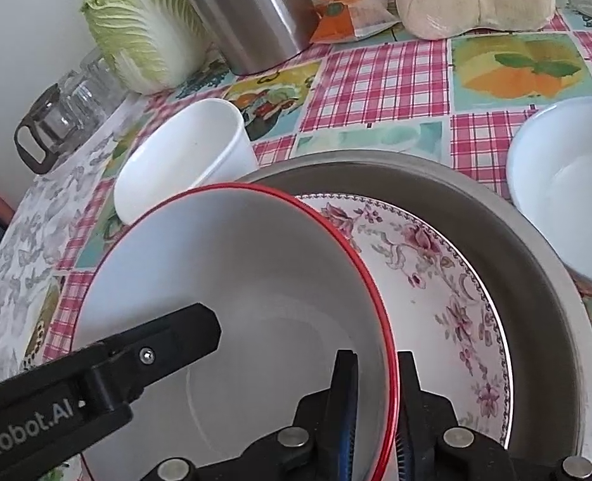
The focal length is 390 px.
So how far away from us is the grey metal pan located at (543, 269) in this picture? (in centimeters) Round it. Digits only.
11

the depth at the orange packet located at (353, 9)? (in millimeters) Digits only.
345

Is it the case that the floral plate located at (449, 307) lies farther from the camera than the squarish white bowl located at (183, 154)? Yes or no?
no

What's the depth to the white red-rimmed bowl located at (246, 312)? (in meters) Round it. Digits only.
0.15

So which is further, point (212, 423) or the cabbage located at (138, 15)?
cabbage located at (138, 15)

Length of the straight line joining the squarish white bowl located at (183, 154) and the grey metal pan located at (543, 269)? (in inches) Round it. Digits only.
11

